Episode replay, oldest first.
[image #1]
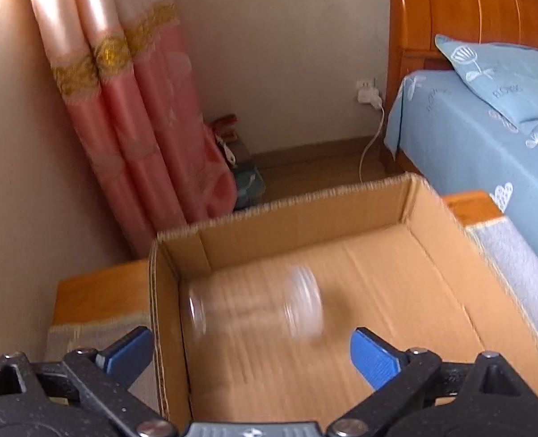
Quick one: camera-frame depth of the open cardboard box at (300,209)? 0.287 m or so.
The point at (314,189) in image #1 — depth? The depth is 1.255 m.
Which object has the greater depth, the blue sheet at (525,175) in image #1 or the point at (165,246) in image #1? The blue sheet at (525,175) in image #1 is further.
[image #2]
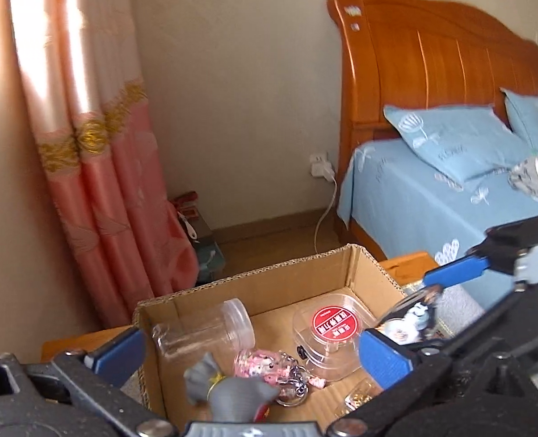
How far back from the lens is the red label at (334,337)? About 0.285 m.
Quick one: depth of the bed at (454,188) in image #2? Roughly 0.896 m from the viewpoint.
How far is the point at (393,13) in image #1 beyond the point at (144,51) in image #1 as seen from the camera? Looks like 0.455 m.
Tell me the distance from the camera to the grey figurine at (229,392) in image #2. Estimated at 0.234 m.
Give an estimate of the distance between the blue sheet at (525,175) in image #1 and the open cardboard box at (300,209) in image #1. Around 0.651 m, point to point.
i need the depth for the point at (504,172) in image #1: Estimated at 0.660 m.
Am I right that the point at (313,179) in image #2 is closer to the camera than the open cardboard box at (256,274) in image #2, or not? no
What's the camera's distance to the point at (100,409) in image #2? Somewhere near 0.060 m.
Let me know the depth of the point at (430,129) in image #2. Its depth is about 1.076 m.
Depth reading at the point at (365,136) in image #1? Looks like 1.384 m.
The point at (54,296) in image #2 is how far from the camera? That's 0.451 m.
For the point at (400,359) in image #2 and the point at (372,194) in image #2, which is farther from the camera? It's the point at (372,194) in image #2.
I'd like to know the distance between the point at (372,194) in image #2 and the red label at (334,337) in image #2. Looks like 0.918 m.
